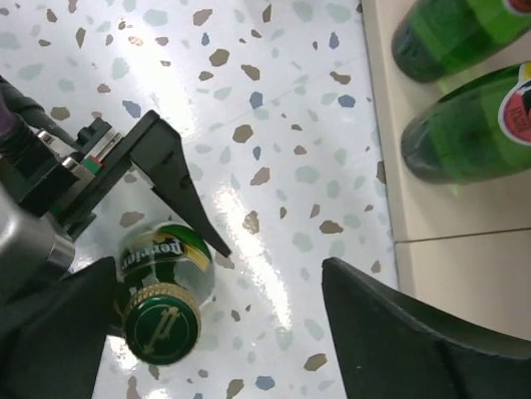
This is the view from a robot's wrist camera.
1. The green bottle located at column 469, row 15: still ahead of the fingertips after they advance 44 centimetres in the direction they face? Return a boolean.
False
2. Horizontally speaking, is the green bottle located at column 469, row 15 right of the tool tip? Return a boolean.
True
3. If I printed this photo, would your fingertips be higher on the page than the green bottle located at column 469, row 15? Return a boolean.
False
